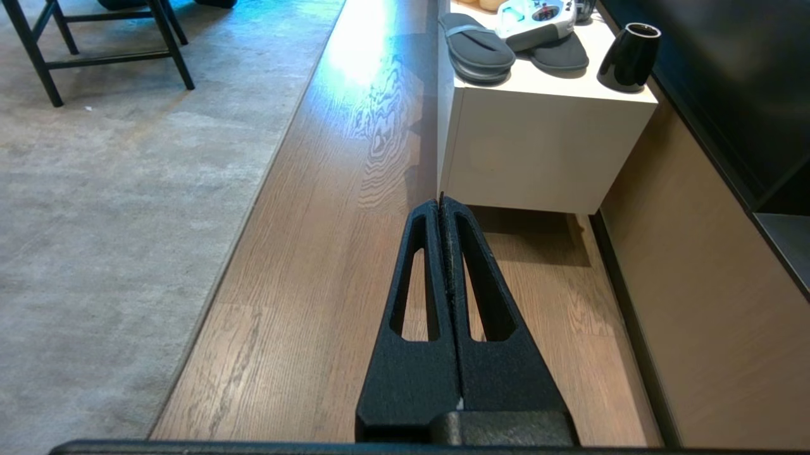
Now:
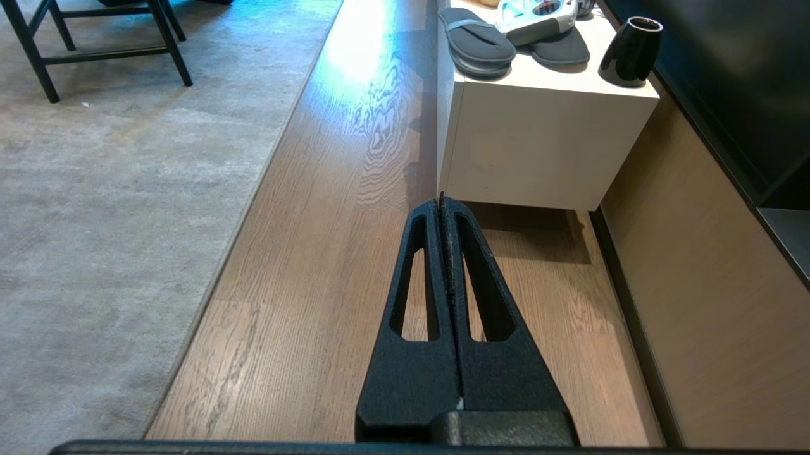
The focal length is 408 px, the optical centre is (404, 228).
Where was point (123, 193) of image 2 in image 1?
[126, 197]
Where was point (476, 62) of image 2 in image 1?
[475, 68]
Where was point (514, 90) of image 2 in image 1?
[513, 96]
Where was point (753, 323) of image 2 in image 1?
[750, 327]
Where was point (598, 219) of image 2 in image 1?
[597, 222]
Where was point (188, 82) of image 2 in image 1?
[190, 86]
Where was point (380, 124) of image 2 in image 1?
[381, 128]
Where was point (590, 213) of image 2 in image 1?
[589, 217]
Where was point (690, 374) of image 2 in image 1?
[688, 377]
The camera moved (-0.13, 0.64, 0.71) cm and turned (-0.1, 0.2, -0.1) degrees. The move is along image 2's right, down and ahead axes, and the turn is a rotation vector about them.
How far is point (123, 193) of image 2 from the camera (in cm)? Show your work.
In image 1: (126, 197)
Lens distortion: small
Corrected for the turn = (126, 197) rotated by (0.1, -0.2, 0.1) degrees = (124, 196)
Shift in y = 196 − 193 = 3 px, too small to triangulate
Depth by eye ≈ 103.3 cm
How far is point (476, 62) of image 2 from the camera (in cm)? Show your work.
In image 1: (475, 68)
Lens distortion: small
Corrected for the turn = (475, 68) rotated by (0.1, -0.2, 0.1) degrees = (474, 67)
Shift in y = 67 − 62 = 5 px, too small to triangulate
Depth by eye ≈ 72.3 cm
